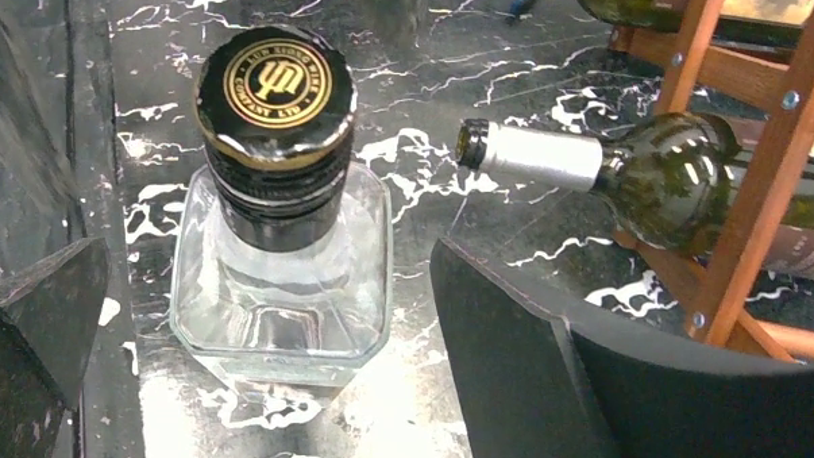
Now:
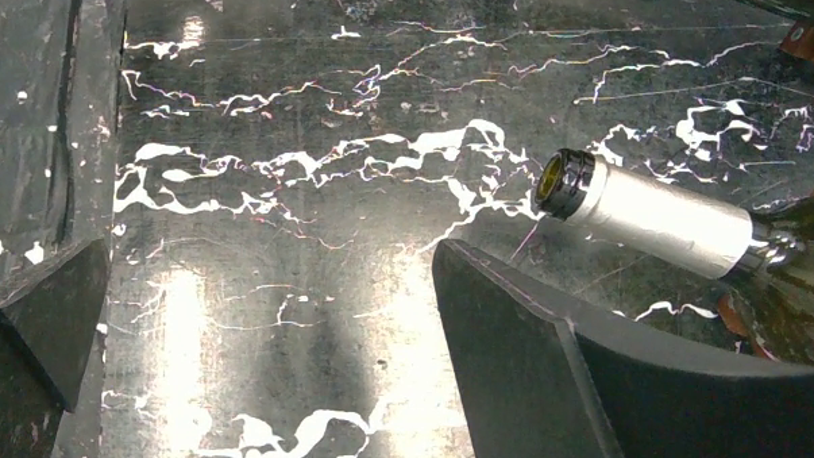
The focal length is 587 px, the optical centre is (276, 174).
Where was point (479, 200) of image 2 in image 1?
[419, 187]
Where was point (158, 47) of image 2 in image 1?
[144, 112]
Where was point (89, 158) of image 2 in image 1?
[97, 209]
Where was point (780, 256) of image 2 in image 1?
[620, 163]
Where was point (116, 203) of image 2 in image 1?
[128, 236]
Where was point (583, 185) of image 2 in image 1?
[483, 139]
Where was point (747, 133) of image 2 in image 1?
[601, 109]
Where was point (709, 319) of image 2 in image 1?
[608, 245]
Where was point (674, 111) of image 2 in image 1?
[547, 101]
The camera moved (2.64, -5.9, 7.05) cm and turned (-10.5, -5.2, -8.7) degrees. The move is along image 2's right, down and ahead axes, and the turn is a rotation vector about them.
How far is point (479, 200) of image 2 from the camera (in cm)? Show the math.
Match in image 1: (419, 187)
Lens distortion: small
Corrected for the turn = (419, 187) rotated by (10.5, 5.2, 8.7) degrees = (483, 104)
Disparity in y = 104 − 200 = -96 px
Pixels from centre = 104 − 174 = -70 px
Depth = (focal length × move down − pixels from centre × move ahead) ÷ disparity = (587 × (-5.9) − (-70) × 7.05) ÷ (-96) = (-3463.3 − (-493.5)) ÷ (-96) = -2969.8 ÷ (-96) = 30.9 cm
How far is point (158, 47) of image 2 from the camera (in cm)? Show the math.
Match in image 1: (144, 112)
Lens distortion: small
Corrected for the turn = (144, 112) rotated by (10.5, 5.2, 8.7) degrees = (214, -14)
Disparity in y = -14 − 47 = -61 px
Pixels from centre = -14 − 174 = -188 px
Depth = (focal length × move down − pixels from centre × move ahead) ÷ disparity = (587 × (-5.9) − (-188) × 7.05) ÷ (-61) = (-3463.3 − (-1325.4)) ÷ (-61) = -2137.9 ÷ (-61) = 35.0 cm
